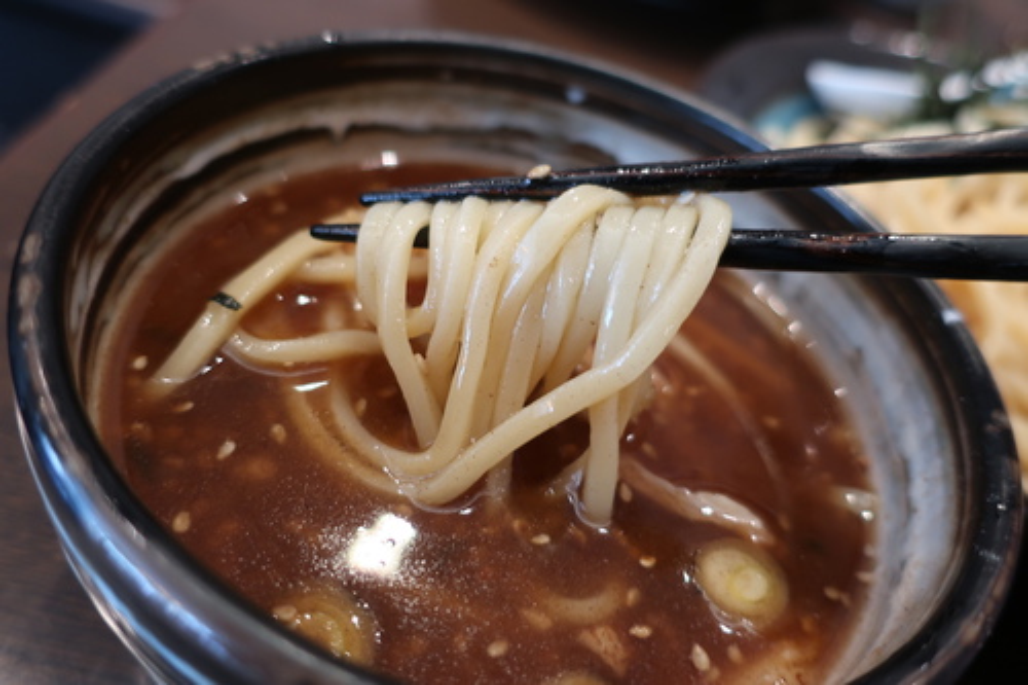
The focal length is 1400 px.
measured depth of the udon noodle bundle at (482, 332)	20 centimeters
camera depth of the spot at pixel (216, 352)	21 centimeters
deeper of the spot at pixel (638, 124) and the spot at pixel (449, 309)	The spot at pixel (638, 124)
